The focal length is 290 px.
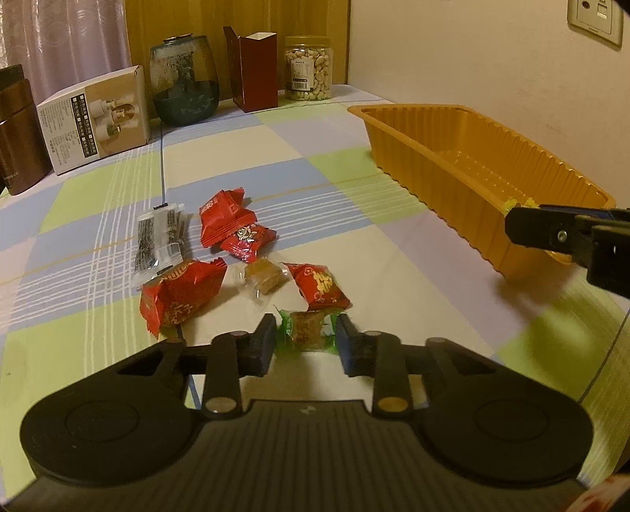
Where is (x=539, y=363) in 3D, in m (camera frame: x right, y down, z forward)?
(0.158, 0.078, 0.143)

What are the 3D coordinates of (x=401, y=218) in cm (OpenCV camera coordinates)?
(8.5, -2.8, 25.8)

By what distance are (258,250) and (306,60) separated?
1.497 feet

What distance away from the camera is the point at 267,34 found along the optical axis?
43.4 cm

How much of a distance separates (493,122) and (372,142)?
19.3cm

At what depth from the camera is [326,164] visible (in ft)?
1.10

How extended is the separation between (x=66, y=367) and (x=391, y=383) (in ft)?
0.69

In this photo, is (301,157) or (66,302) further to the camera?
(301,157)

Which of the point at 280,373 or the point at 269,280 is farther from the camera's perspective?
the point at 269,280

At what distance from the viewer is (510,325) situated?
16.8cm

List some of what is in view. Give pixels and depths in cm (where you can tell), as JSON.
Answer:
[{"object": "green-wrapped candy", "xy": [307, 335], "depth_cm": 15.8}, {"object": "clear-wrapped brown candy", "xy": [262, 276]}, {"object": "tray", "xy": [453, 173], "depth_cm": 19.3}, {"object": "black-speckled packet", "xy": [160, 236], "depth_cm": 21.3}]

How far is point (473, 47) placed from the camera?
1.100ft

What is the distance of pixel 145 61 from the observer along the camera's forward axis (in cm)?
43.4

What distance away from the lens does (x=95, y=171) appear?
1.171 feet

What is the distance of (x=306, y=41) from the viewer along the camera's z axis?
1.525 feet

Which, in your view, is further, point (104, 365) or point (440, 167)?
point (440, 167)

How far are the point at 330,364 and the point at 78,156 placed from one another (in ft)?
1.62

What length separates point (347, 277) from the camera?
0.21m
